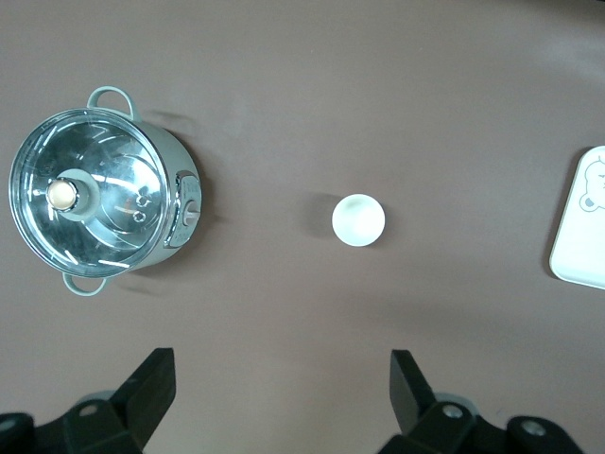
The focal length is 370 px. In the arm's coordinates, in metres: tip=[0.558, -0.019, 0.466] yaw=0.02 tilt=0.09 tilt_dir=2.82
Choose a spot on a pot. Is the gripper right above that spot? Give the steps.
Pot: at (87, 208)
Going straight down, the gripper lands at: (322, 250)
Gap right in the image ~ -0.309 m
Gap up in the image ~ 0.077 m
Image right, in the arm's axes = (cos(yaw), sin(yaw)) = (cos(0.02), sin(0.02)) = (1.000, 0.020)
Image up, in the arm's axes = (-sin(yaw), cos(yaw)) = (-0.020, 1.000)
Move = gap right * image right + gap up * image up = -0.309 * (1.000, 0.020) + 0.077 * (-0.020, 1.000) = (-0.311, 0.071) m
Goal = tip + move = (0.558, -0.019) + (-0.311, 0.071) = (0.247, 0.052) m
Length of the move = sqrt((-0.311)**2 + 0.071**2) = 0.319 m
Lined up (within 0.02 m)? 0.319 >= 0.02, so no
